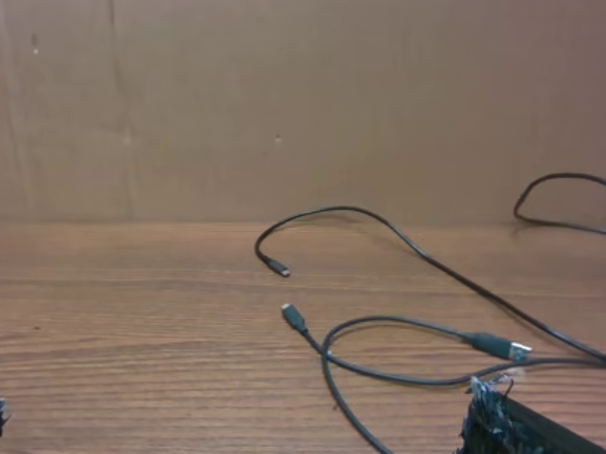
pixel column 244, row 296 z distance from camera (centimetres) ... 46.8
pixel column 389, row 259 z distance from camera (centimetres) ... 55.2
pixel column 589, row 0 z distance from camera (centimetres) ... 56.7
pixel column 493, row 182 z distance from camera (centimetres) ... 64.1
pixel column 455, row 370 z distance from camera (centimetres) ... 38.9
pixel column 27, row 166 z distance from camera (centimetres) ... 58.6
